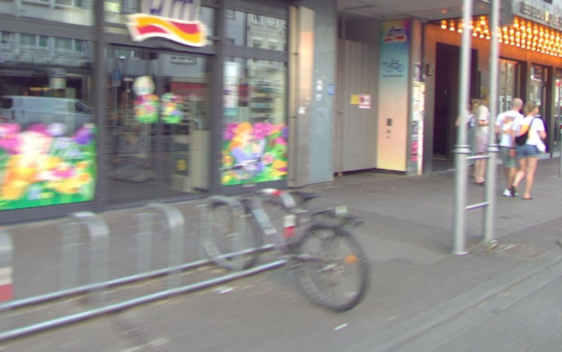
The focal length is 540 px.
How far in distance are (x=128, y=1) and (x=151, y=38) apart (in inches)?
63.8

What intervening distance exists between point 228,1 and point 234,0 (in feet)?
0.41

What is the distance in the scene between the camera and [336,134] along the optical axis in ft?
39.2

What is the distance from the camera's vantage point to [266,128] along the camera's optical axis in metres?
9.03

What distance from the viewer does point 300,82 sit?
9354mm

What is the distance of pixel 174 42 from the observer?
736 cm

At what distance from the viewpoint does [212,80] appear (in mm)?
8126

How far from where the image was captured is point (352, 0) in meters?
11.3

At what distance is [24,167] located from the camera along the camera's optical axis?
5.90 m

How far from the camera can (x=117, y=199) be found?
7.53 meters

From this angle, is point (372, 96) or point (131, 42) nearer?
point (131, 42)

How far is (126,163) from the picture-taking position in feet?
32.7

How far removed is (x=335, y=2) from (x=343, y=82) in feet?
5.41

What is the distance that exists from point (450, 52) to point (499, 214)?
8273mm

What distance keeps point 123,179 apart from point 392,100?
6.66 m

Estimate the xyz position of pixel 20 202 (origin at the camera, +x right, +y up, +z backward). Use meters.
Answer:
(-2.96, -0.32, -5.90)

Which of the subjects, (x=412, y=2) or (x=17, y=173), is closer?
(x=17, y=173)

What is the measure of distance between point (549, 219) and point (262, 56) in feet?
15.6

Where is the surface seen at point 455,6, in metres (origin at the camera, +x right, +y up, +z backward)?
(3.57, 3.39, -11.70)

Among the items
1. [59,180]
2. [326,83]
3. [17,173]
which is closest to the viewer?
[17,173]

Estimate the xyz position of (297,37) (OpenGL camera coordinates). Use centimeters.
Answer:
(28, 228, -934)

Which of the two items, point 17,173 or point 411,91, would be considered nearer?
point 17,173

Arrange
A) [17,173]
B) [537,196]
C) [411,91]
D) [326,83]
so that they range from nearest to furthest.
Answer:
[17,173], [326,83], [537,196], [411,91]
